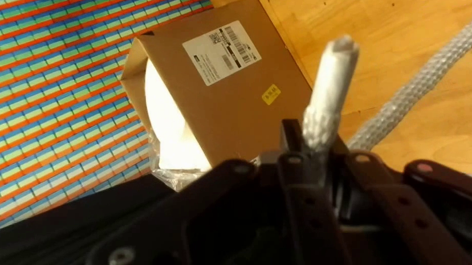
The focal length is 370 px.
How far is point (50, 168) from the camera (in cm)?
103.7
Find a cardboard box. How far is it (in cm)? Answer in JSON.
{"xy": [236, 99], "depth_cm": 76.4}
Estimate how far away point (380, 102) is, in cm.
72.6
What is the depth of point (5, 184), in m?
0.988
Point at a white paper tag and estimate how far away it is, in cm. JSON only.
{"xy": [223, 51], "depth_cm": 78.7}
